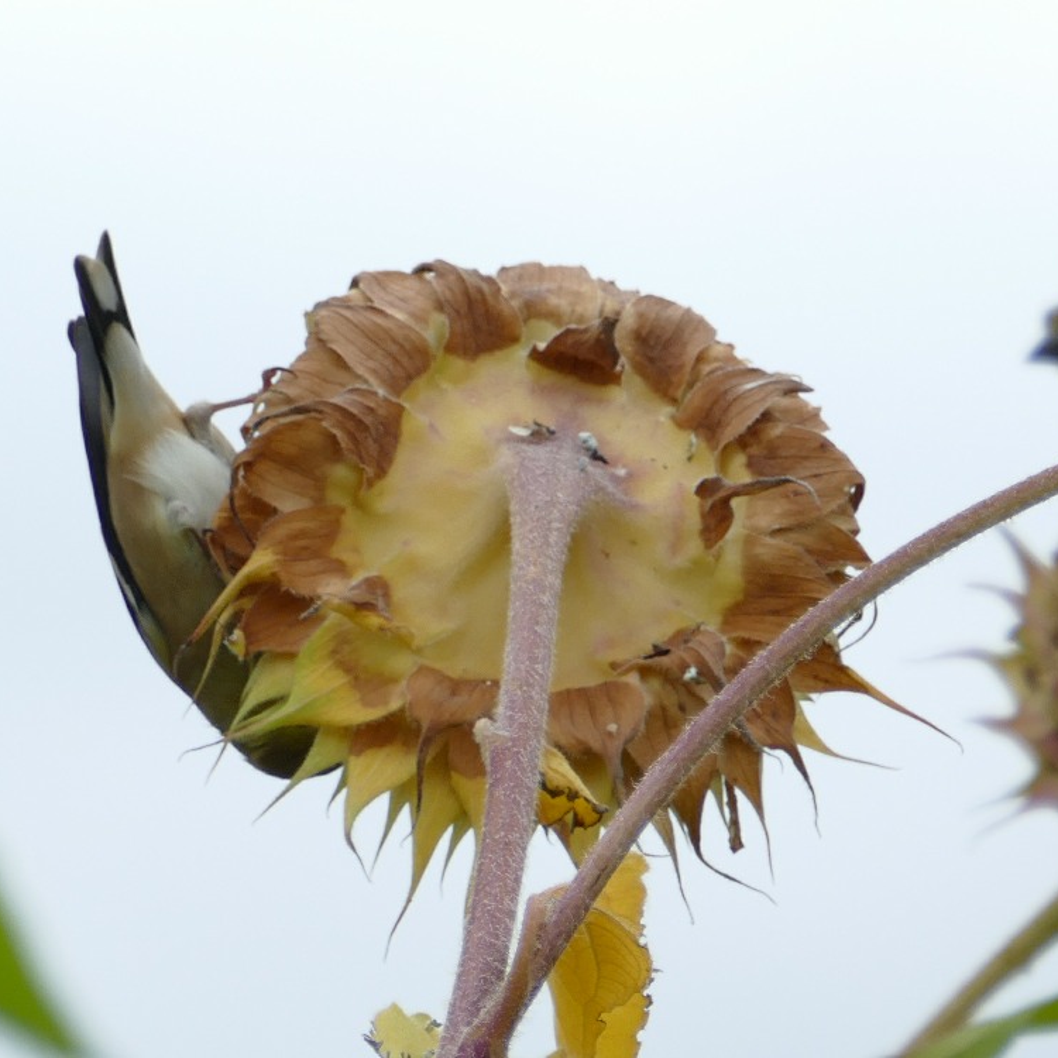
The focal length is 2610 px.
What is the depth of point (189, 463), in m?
0.55
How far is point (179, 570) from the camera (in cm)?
51.3
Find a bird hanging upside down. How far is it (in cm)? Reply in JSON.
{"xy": [162, 509], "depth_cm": 52.8}
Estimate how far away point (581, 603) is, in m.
0.34
